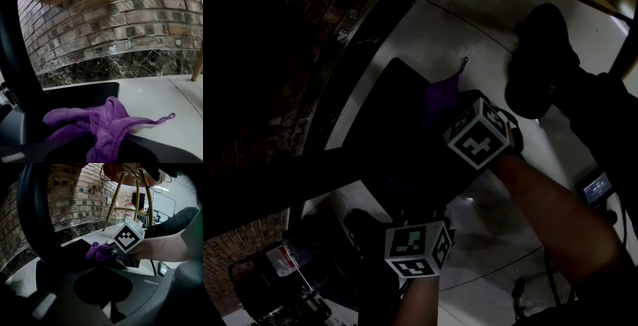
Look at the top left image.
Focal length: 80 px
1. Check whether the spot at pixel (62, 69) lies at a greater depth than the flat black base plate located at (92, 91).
yes
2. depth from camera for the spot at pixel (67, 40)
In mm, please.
Estimated at 417 mm.
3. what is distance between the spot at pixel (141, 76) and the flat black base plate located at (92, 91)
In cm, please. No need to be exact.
Approximately 26 cm.
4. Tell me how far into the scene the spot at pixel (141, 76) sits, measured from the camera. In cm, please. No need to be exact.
Looks like 36 cm.
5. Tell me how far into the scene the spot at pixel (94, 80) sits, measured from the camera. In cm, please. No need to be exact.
It's about 45 cm away.
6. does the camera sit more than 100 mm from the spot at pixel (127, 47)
yes
